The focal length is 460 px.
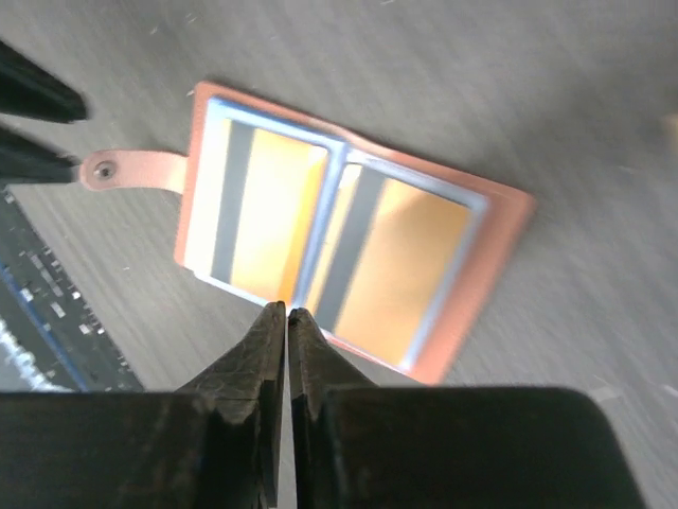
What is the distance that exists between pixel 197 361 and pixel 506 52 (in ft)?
0.787

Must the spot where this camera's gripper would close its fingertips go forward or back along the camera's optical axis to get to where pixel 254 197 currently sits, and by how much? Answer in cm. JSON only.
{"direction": "forward", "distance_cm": 7.1}

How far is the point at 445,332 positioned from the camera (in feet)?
0.715

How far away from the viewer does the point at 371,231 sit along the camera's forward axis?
0.207 m

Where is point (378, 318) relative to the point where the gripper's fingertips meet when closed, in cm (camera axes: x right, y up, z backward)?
(3.6, -1.1, -7.5)

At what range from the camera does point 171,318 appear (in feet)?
0.936

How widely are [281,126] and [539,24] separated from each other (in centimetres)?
10.5

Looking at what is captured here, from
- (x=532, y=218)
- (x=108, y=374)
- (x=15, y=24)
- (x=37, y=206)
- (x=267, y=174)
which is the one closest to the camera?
(x=532, y=218)

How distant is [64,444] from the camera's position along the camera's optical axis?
30mm

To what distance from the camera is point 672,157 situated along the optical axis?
0.169 m

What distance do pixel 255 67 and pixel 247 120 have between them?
0.025 metres

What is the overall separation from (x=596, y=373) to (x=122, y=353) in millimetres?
290

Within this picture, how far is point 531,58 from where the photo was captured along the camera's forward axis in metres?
0.172

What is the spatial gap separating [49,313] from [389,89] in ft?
0.990

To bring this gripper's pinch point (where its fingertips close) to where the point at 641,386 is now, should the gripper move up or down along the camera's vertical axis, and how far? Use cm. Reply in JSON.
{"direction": "down", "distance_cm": 3.5}

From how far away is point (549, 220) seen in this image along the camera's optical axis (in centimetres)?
18.9

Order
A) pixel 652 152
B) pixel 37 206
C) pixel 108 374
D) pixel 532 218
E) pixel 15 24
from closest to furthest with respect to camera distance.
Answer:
pixel 652 152
pixel 532 218
pixel 15 24
pixel 37 206
pixel 108 374

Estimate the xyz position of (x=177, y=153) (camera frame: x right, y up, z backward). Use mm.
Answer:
(-87, 54, -238)

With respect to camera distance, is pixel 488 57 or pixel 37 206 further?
pixel 37 206

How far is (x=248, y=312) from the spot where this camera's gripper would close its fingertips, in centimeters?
11.8

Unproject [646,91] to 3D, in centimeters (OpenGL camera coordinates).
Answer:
(10.3, 5.5, -16.5)

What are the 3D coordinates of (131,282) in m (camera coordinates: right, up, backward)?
(-0.135, -0.018, -0.287)

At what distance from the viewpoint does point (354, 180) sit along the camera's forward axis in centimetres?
19.9

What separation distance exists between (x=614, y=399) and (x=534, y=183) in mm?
100

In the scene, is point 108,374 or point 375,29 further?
point 108,374

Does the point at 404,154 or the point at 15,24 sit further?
the point at 15,24

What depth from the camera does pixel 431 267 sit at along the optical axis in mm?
209
